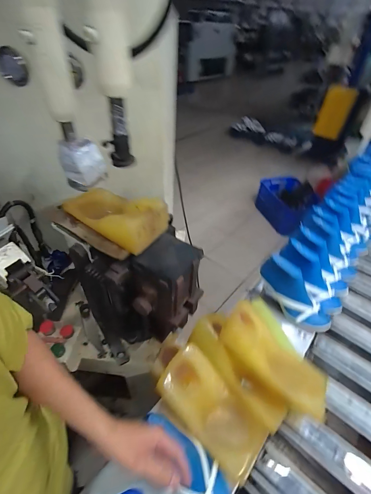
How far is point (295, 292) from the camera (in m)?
0.809
